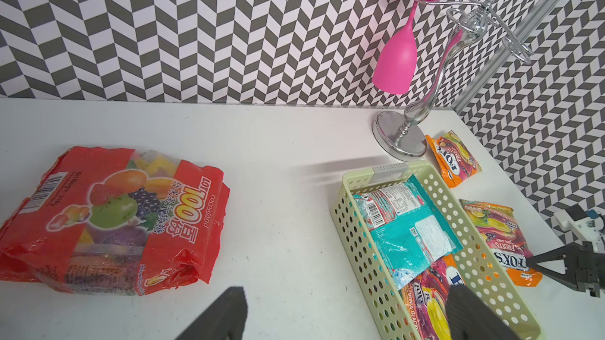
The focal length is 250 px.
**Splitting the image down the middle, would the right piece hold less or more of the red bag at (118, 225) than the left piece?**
Less.

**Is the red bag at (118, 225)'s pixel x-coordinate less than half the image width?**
Yes.

